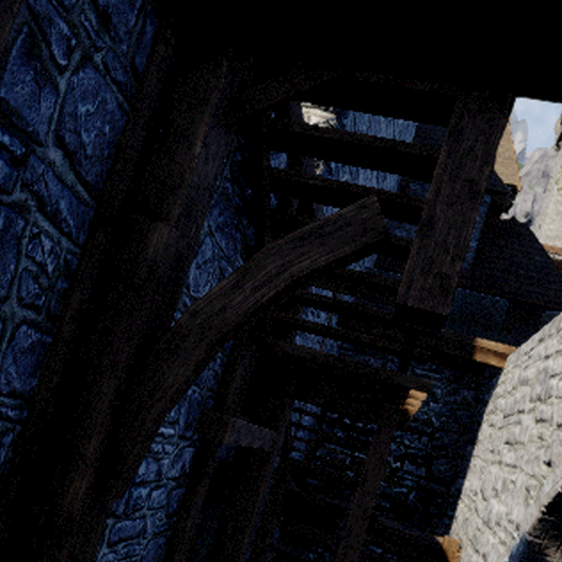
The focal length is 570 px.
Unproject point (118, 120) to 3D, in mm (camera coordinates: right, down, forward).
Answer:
(-783, -726, 2898)

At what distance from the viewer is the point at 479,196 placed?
9.10 feet

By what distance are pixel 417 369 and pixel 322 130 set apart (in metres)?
9.71

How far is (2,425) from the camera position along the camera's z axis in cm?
242

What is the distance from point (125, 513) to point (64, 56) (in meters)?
3.09

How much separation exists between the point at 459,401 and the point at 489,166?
10.7 meters

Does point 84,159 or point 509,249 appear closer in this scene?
point 84,159

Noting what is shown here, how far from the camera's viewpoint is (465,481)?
11203 millimetres

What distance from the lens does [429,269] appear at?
270 cm

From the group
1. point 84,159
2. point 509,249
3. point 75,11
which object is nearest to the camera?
point 75,11

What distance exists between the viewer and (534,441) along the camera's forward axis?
700cm

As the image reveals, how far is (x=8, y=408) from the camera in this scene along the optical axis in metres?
2.44

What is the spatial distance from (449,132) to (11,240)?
202 cm

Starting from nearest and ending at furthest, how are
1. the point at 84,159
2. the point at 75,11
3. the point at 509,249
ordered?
the point at 75,11 < the point at 84,159 < the point at 509,249

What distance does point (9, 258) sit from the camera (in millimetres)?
2320

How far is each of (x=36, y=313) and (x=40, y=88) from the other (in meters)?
0.91

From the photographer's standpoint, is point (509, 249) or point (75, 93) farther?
point (509, 249)

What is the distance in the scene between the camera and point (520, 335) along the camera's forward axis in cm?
1685

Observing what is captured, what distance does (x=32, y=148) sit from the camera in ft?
7.74

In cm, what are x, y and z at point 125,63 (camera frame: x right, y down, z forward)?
(-73, -96, 288)

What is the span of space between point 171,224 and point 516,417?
729 cm

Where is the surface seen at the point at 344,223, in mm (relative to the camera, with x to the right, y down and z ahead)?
(304, -250, 2928)
